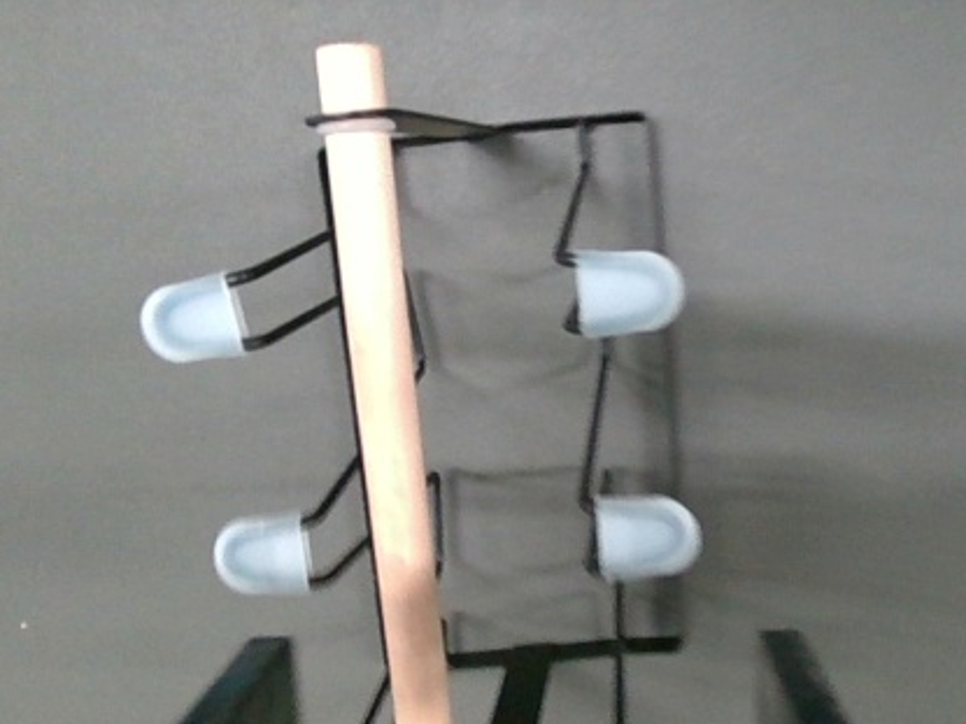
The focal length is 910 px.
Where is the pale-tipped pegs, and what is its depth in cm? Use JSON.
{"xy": [627, 292], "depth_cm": 21.4}
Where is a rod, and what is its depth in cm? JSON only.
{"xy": [396, 494], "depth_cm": 20.2}
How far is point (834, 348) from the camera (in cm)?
36.7
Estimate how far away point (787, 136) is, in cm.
35.2
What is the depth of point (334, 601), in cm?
40.1
